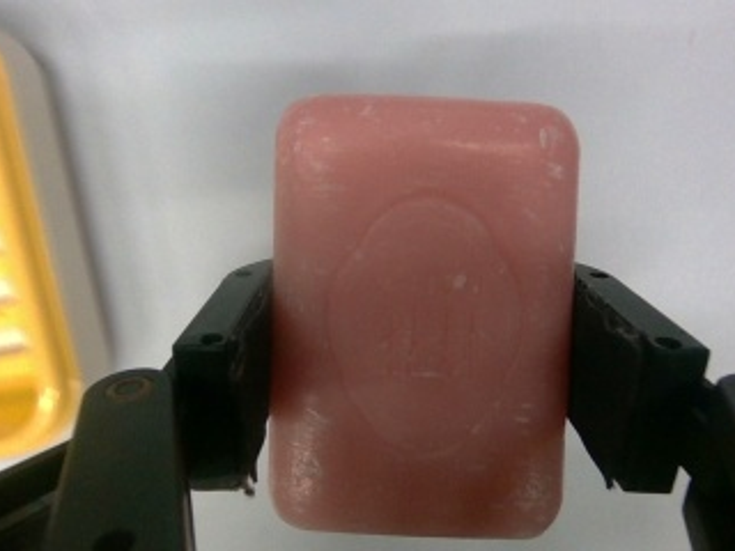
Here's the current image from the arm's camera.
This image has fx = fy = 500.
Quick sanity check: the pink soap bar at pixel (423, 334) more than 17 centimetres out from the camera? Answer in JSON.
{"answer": false}

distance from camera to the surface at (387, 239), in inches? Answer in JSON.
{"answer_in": 3.3}

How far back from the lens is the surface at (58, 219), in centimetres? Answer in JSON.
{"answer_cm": 15.2}

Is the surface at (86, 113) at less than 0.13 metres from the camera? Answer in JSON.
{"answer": false}

